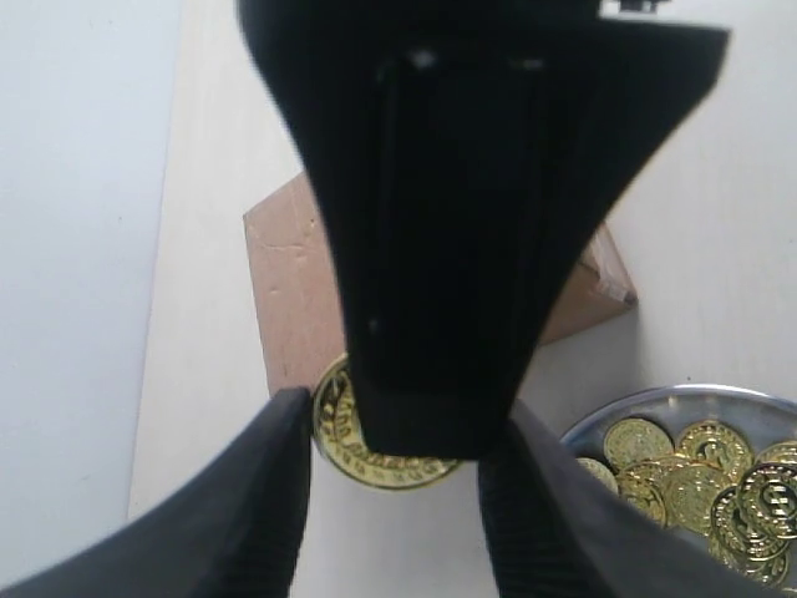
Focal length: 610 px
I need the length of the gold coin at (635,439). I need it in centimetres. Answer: ~3.2 centimetres
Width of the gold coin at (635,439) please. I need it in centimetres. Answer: ~2.2 centimetres
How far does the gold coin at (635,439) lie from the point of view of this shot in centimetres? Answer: ~32.6 centimetres
